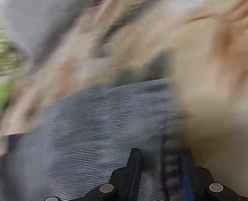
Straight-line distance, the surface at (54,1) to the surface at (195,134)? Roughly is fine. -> 20 inches.
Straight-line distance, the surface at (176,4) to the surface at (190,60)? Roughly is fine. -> 4 inches.
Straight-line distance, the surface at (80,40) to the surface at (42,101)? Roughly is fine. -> 6 inches.
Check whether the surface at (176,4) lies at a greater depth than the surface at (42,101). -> No.
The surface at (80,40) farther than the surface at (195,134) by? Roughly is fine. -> 10 inches.
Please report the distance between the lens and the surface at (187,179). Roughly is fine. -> 3 inches.
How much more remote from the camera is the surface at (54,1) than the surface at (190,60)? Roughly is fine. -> 11 inches.
